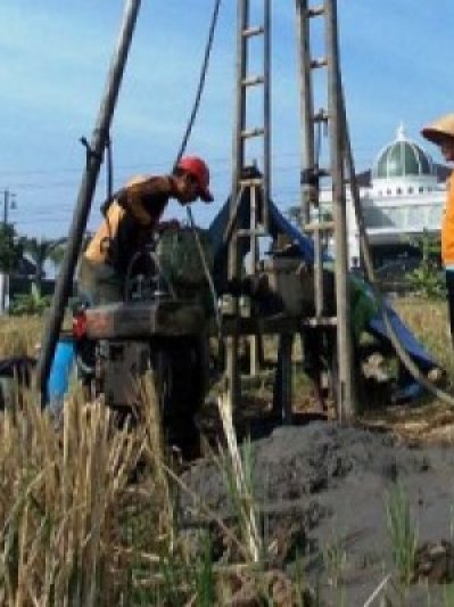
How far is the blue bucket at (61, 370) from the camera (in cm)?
596.1
